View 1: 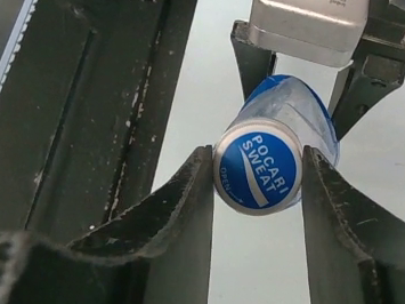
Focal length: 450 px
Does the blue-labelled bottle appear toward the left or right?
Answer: right
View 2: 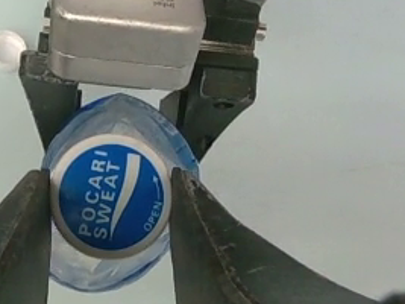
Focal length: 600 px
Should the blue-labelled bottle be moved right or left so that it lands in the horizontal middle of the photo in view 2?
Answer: right
